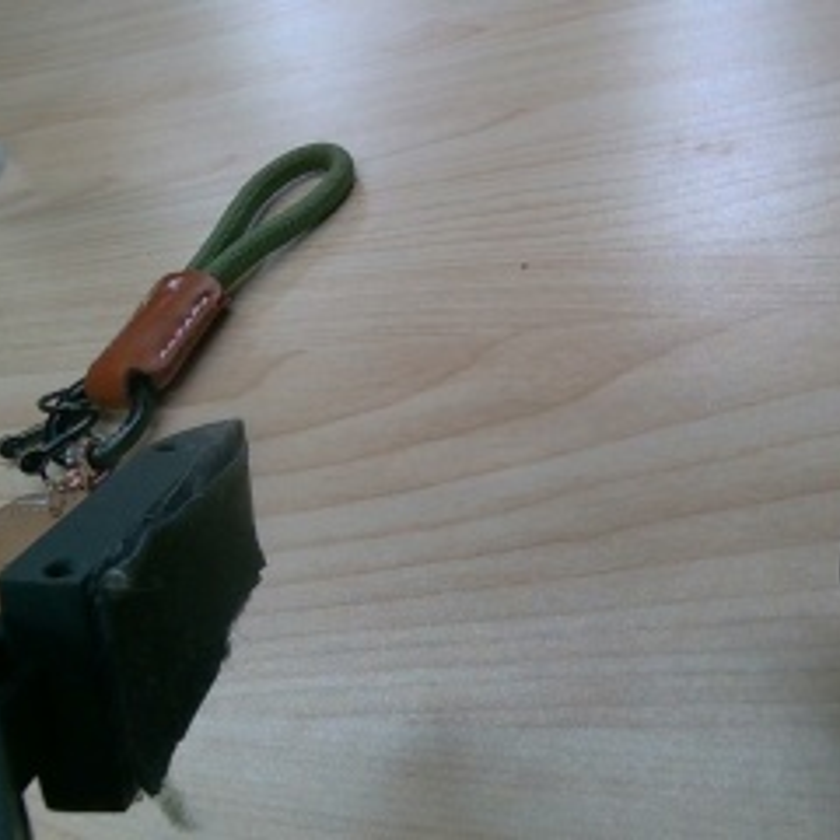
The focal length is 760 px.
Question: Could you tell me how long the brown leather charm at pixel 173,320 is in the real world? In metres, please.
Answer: Looks like 0.04 m.

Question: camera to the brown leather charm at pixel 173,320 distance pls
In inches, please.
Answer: Looks like 7 in.

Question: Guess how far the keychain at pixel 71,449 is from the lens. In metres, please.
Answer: 0.17 m.

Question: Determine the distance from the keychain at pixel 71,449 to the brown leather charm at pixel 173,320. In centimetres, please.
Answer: Estimated: 4 cm.

